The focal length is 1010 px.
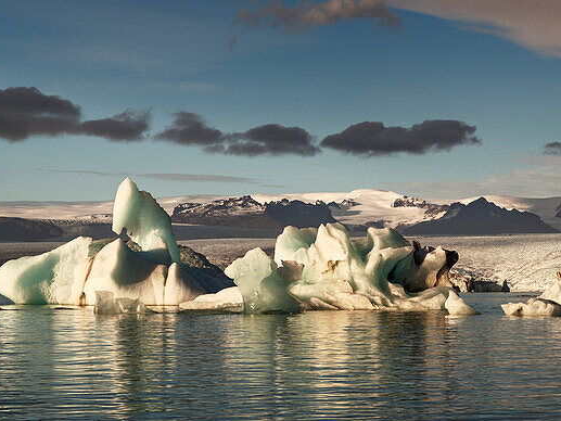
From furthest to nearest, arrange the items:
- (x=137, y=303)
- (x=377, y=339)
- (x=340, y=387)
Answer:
1. (x=137, y=303)
2. (x=377, y=339)
3. (x=340, y=387)

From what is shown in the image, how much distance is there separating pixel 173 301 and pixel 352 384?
101 feet

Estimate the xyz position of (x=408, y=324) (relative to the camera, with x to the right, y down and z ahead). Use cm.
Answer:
(429, 385, 3355)

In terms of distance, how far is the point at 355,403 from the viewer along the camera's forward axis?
14.2 meters

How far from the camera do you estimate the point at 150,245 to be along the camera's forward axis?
50.6m

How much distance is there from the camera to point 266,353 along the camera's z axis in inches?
877

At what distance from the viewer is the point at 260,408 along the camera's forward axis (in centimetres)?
1369

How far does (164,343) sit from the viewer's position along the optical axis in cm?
2571

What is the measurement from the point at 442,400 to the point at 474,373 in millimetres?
3784

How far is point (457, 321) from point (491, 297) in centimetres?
3478

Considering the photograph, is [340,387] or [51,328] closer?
[340,387]

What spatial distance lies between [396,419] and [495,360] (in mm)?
8211

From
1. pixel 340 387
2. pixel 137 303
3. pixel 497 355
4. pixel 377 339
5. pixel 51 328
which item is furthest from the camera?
pixel 137 303

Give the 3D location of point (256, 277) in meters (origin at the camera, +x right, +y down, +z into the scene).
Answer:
(-0.95, 2.72, 41.22)

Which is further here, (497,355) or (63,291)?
(63,291)

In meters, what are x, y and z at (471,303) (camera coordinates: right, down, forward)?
(11.21, 5.46, 58.41)

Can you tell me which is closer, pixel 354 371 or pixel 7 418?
pixel 7 418

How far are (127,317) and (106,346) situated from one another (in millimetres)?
15952

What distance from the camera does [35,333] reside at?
3006 cm

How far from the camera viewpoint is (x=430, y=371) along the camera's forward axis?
1844cm

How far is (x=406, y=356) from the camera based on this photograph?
2150 centimetres

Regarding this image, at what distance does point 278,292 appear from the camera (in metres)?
42.5

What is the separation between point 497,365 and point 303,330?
38.1 ft
